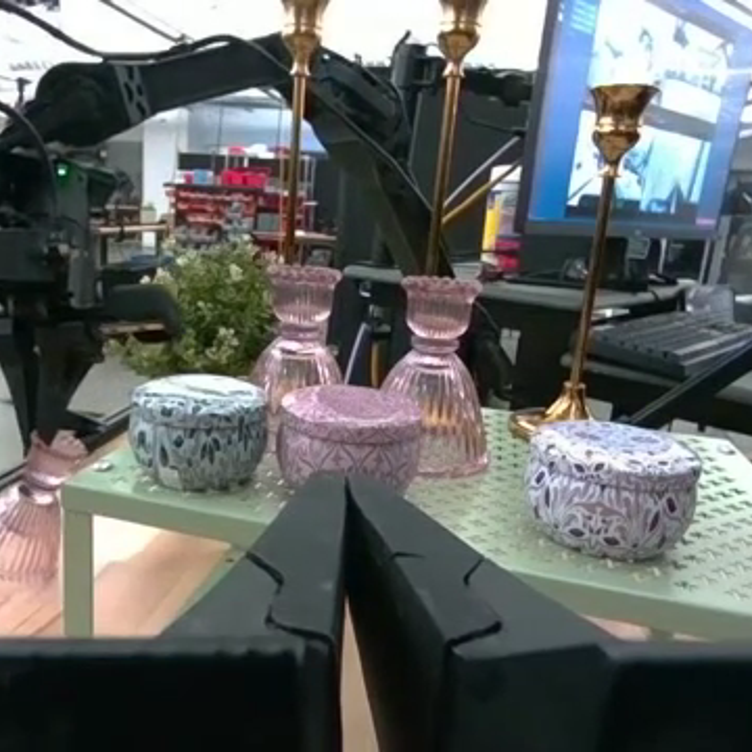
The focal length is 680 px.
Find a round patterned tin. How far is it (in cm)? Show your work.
Location: (197, 414)
Edges: (130, 432), (266, 432)
Span in pixels = 266 - 130 = 136 px
Real span ≈ 6.5 cm
Depth = focal length · real span / span in pixels = 680 · 6.5 / 136 = 32.5 cm
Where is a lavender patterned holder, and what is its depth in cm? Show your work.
Location: (349, 431)
Edges: (279, 434), (421, 439)
Span in pixels = √((421 - 279)² + (439 - 434)²) = 142 px
Real span ≈ 6.7 cm
Depth = focal length · real span / span in pixels = 680 · 6.7 / 142 = 32.1 cm
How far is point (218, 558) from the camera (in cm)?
49.0
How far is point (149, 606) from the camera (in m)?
0.43
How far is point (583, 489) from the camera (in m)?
0.28
